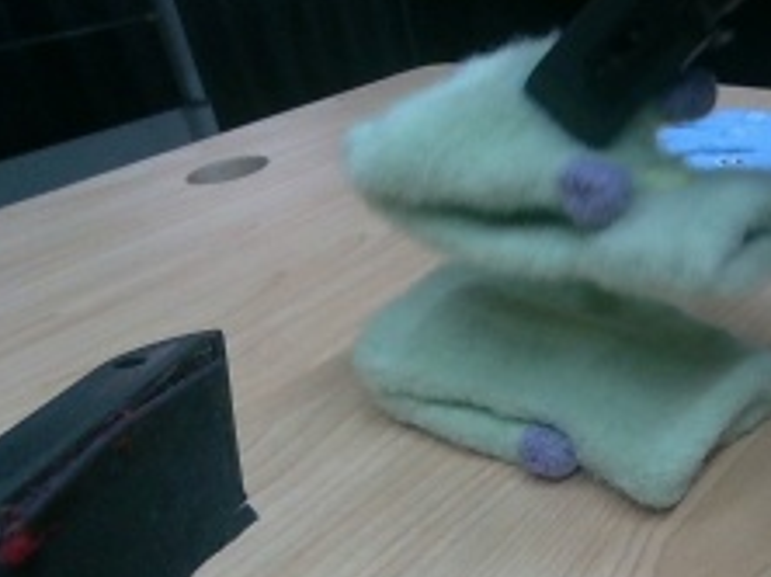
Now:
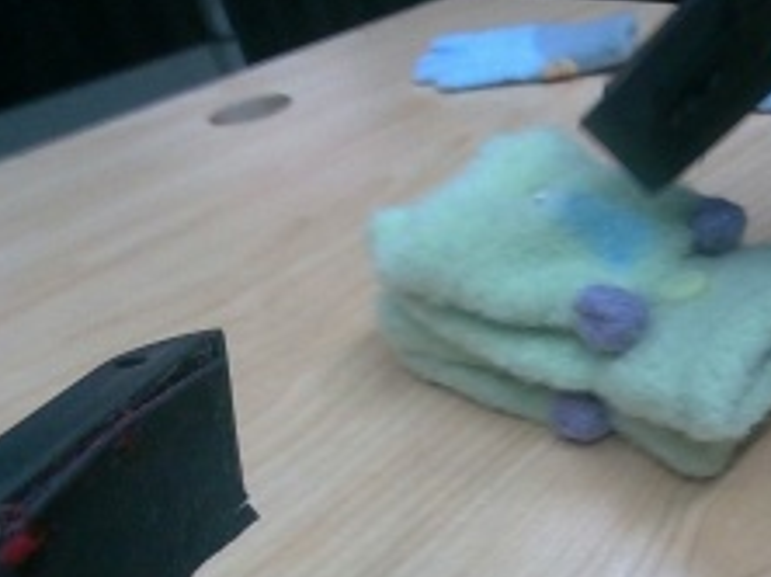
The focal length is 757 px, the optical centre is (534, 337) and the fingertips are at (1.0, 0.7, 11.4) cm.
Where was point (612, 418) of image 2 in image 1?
[580, 452]
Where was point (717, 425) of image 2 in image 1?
[679, 455]
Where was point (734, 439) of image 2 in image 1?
[692, 472]
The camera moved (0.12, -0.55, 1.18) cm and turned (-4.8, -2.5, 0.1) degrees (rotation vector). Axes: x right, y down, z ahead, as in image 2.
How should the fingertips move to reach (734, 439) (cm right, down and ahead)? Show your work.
In image 1: (692, 472)
Lens distortion: small
Without the rotation = (692, 472) rotated by (4.8, 2.5, -0.1) degrees = (725, 408)
Disparity in y = 408 − 439 = -31 px
Pixels from centre = 408 − 337 = 71 px
Depth = (focal length × move down − pixels from centre × move ahead) ÷ disparity = (757 × (-0.55) − 71 × 1.18) ÷ (-31) = (-416.35 − 83.78) ÷ (-31) = -500.13 ÷ (-31) = 16.1 cm
Right of the camera = (x − centre x) × depth ÷ focal length = (734 − 534) × 16.1 ÷ 757 = 4.3 cm
Down from the camera = (y − centre y) × depth ÷ focal length = (439 − 337) × 16.1 ÷ 757 = 2.2 cm
Offset = (right, down, depth) − fingertips = (4.3, 2.2, 16.1) − (1.0, 0.7, 11.4) = (3.3, 1.5, 4.7) cm
Between the fingers? no
